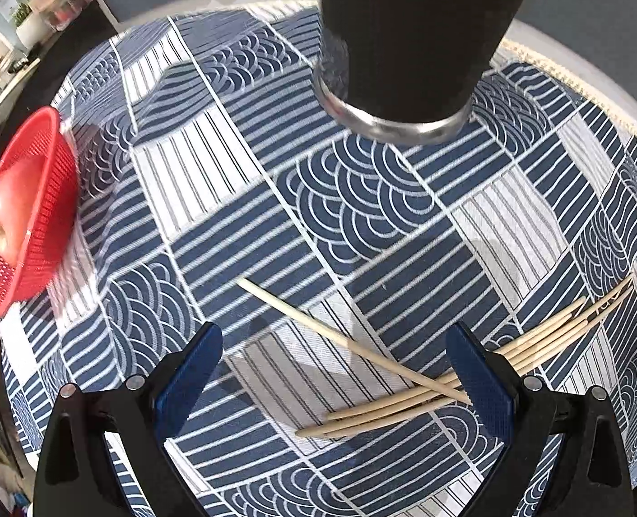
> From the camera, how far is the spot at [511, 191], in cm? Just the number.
14.7
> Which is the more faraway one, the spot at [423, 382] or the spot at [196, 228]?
spot at [196, 228]
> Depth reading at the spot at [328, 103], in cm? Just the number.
16.0
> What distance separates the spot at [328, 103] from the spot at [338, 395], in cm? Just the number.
17.3
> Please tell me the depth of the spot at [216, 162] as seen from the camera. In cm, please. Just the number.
15.9
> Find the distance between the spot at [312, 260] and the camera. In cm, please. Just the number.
14.6
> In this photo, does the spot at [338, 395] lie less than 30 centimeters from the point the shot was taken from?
Yes
